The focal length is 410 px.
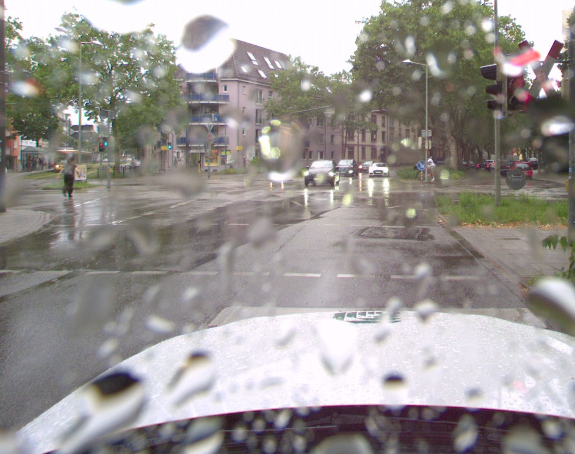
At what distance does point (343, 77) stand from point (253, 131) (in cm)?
1706

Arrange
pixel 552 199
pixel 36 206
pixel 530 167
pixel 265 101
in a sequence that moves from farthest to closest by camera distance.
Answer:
pixel 265 101 → pixel 530 167 → pixel 36 206 → pixel 552 199

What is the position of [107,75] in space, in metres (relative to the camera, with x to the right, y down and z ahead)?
(-15.72, -13.39, 38.35)

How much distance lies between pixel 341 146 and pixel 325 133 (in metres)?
4.90

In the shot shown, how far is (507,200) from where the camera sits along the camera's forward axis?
1048cm

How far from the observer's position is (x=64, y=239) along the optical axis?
18300 millimetres

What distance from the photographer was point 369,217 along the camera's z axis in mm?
10231

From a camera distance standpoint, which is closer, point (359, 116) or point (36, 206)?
point (36, 206)

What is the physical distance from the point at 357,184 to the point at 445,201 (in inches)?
569

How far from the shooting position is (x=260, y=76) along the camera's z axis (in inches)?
2210

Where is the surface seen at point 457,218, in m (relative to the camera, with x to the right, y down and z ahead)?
(3.89, -0.14, 8.94)

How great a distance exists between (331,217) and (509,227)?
4.12m

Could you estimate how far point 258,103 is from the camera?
56.4 metres

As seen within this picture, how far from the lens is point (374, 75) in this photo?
1244 inches

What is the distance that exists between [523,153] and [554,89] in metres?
1.20

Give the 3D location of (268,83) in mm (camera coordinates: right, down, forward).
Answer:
(-2581, -19804, 56634)

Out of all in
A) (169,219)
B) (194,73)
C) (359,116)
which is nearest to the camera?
(169,219)

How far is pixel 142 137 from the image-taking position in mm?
61426

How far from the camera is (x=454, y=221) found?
895 centimetres

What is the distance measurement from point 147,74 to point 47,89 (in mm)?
7764

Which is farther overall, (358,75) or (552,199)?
(358,75)

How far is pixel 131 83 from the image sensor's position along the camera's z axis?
36.2m

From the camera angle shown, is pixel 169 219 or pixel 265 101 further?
pixel 265 101
